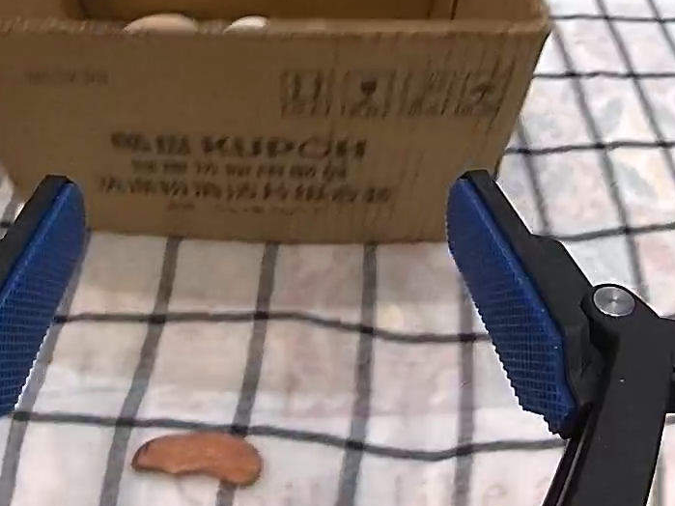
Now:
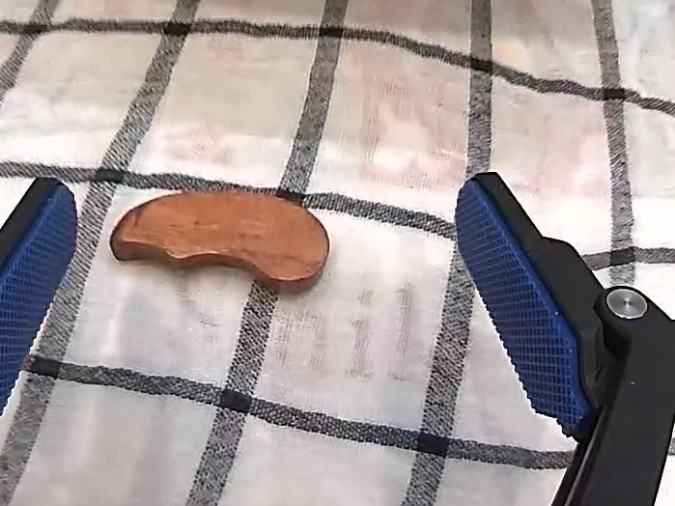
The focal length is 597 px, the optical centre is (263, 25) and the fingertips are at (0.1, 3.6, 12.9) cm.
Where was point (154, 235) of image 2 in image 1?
[157, 459]
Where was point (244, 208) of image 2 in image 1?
[210, 442]
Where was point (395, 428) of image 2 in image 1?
out of view
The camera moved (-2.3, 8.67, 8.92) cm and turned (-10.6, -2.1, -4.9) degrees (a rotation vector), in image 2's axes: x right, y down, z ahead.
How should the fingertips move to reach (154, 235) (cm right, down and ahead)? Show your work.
Same point in image 1: (157, 459)
Lens distortion: too large to triangulate
Depth ≈ 14.3 cm
Right of the camera ≈ -2.8 cm
Down from the camera ≈ 5.3 cm
From the fingertips = (right, down, depth) - fingertips = (-2.8, 5.3, 14.3) - (0.1, 3.6, 12.9) = (-2.9, 1.7, 1.4) cm
Would the fingertips close on that exact spot? no
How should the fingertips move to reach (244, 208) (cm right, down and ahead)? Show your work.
Same point in image 1: (210, 442)
Lens distortion: too large to triangulate
Depth ≈ 14.7 cm
Right of the camera ≈ -0.5 cm
Down from the camera ≈ 4.7 cm
From the fingertips = (right, down, depth) - fingertips = (-0.5, 4.7, 14.7) - (0.1, 3.6, 12.9) = (-0.6, 1.1, 1.8) cm
Would the fingertips close on that exact spot? maybe
